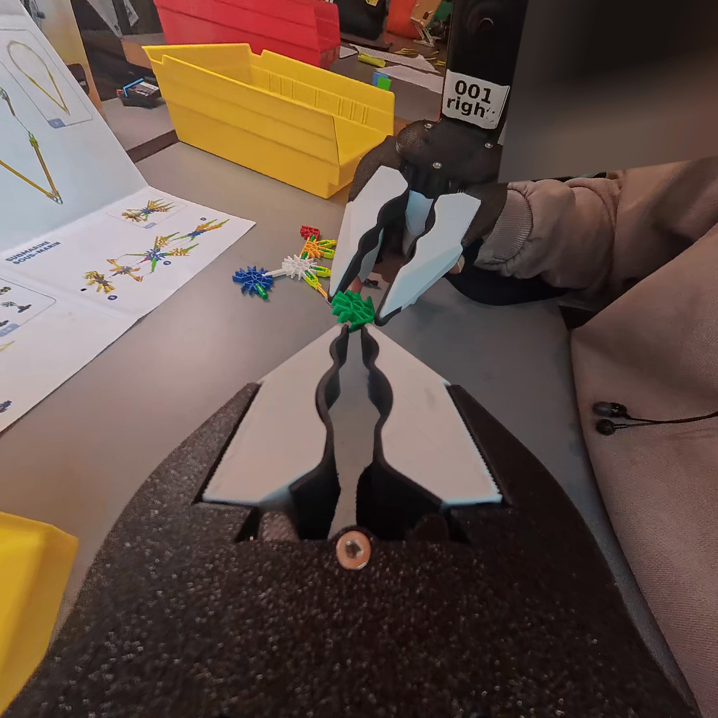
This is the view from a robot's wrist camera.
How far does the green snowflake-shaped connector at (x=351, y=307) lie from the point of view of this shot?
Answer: 156 mm
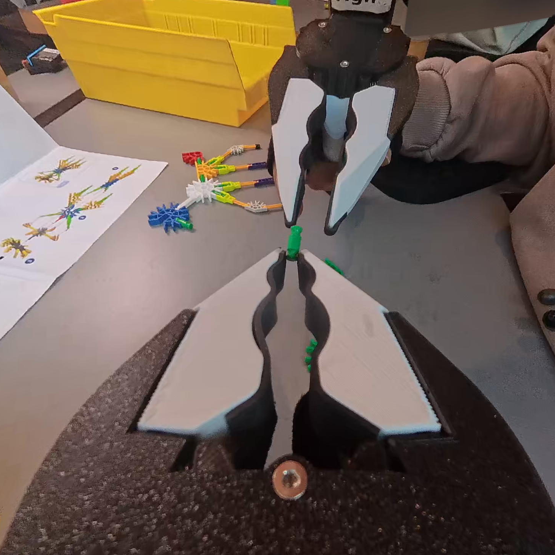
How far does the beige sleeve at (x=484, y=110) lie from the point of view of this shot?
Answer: 284 mm
